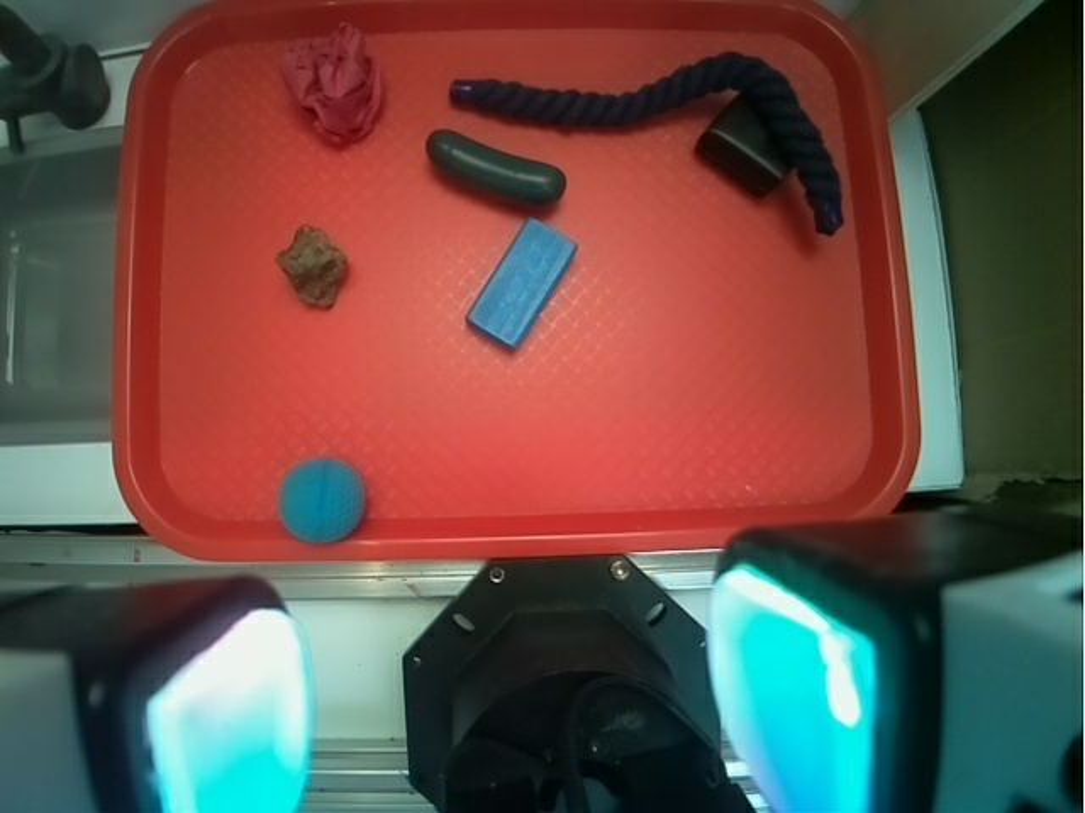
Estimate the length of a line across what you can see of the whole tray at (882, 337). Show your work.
Actual size ≈ 40.6 cm
Edges: (117, 281), (906, 281)
Size in the image = 906 - 117 = 789 px
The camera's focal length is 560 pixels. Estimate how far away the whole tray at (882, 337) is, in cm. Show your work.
Distance = focal length * actual size / size in the image = 560 * 40.6 / 789 = 28.8 cm
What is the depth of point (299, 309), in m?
0.288
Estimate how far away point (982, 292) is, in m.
0.288
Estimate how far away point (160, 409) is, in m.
0.283
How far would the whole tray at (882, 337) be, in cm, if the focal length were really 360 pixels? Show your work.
Distance = focal length * actual size / size in the image = 360 * 40.6 / 789 = 18.5 cm
